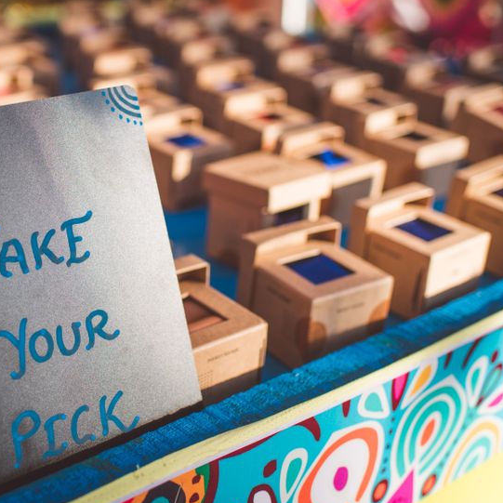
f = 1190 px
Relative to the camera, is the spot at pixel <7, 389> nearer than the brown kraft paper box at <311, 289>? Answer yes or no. Yes
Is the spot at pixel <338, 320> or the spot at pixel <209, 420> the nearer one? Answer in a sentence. The nearer to the camera, of the spot at pixel <338, 320> and the spot at pixel <209, 420>, is the spot at pixel <209, 420>.
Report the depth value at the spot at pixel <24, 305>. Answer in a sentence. In camera coordinates, the spot at pixel <24, 305> has a depth of 50 centimeters.
